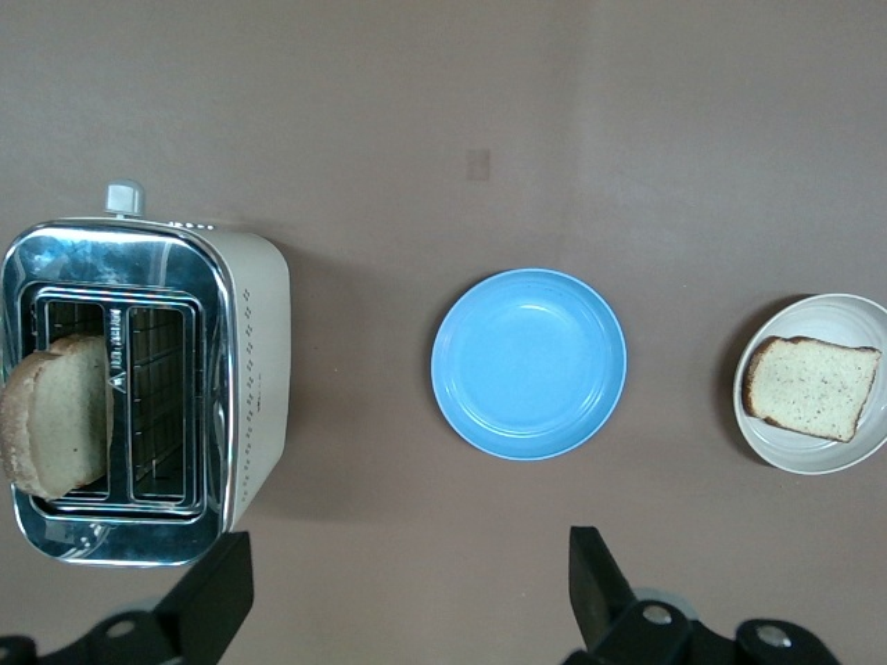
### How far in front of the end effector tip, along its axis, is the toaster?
Looks like 0.197 m.

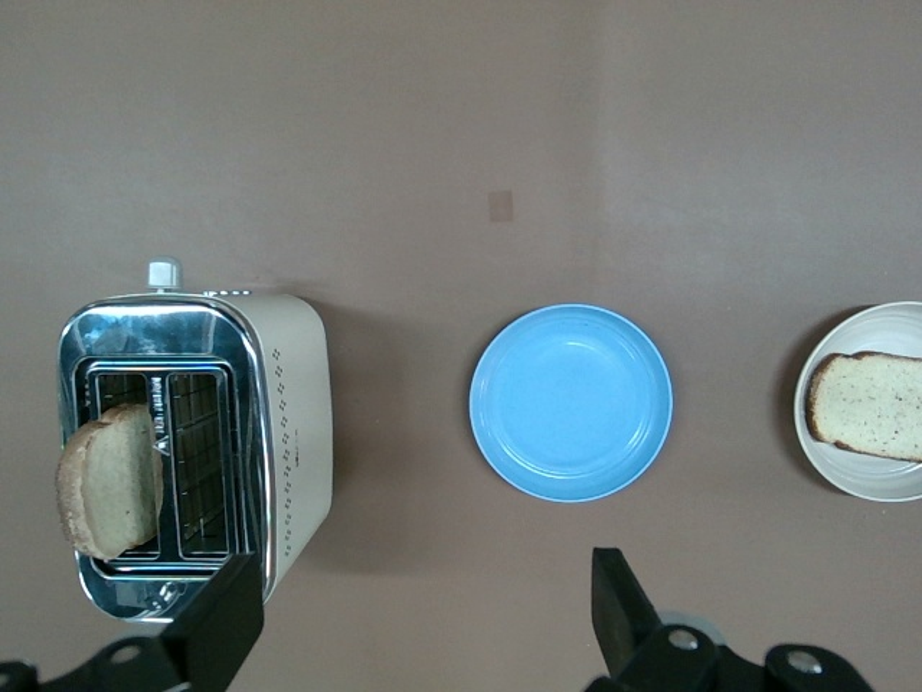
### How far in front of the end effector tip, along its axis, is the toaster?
Looks like 0.233 m.

